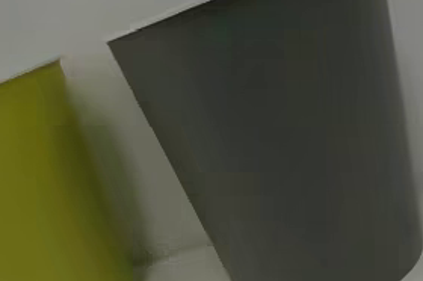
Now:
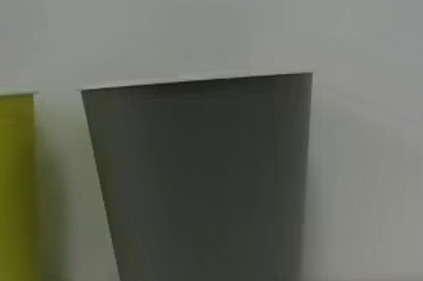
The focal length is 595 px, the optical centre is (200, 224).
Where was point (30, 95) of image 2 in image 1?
[57, 62]
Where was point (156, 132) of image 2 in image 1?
[203, 64]
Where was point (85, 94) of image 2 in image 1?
[112, 45]
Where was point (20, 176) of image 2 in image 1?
[70, 154]
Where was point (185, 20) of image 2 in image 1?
out of view
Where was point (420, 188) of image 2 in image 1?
out of view
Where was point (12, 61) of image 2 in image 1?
[28, 28]
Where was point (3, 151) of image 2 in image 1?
[44, 133]
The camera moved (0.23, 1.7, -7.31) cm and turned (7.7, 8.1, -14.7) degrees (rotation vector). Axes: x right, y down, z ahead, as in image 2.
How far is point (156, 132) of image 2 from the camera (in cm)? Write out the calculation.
In image 1: (203, 64)
Lens distortion: small
Without the rotation = (203, 64) rotated by (-7.7, -8.1, 14.7) degrees = (150, 141)
Shift in y = 141 - 132 = 9 px, too small to triangulate
Depth by eye: about 43.3 cm
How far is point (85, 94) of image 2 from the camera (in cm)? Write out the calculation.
In image 1: (112, 45)
Lens distortion: small
Without the rotation = (112, 45) rotated by (-7.7, -8.1, 14.7) degrees = (67, 98)
Shift in x = 67 - 85 = -18 px
Pixels from centre = 67 - 200 = -133 px
Depth = (focal length * move right - pixels from centre * move ahead) / shift = (595 * 0.23 - (-133) * (-7.31)) / (-18) = (136.85 - 972.23) / (-18) = -835.38 / (-18) = 46.4 cm
